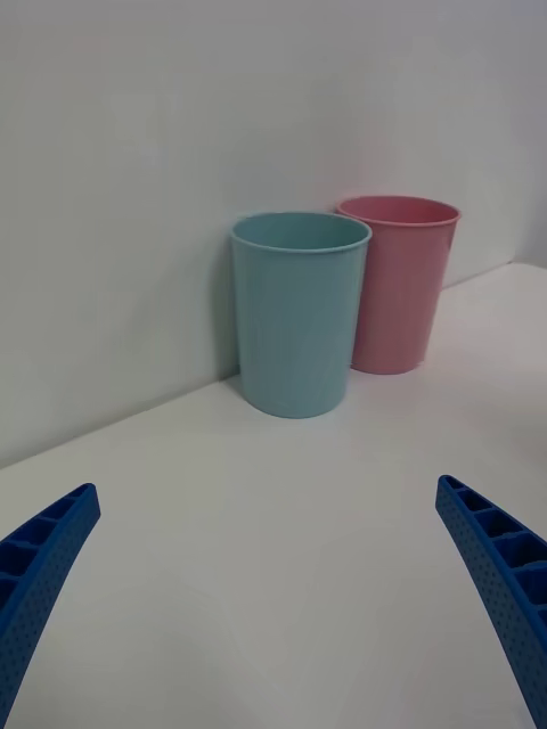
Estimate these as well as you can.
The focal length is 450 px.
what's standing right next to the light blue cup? The pink cup is right next to it, slightly behind and to the right.
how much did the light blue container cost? Can't tell its price from a photo.
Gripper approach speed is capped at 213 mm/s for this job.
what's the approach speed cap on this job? The approach speed is capped at 213 mm/s.
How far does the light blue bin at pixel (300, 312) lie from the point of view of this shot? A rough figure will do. The light blue bin at pixel (300, 312) has a depth from the camera of 50 centimeters.
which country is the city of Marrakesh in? Morocco
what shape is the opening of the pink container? round
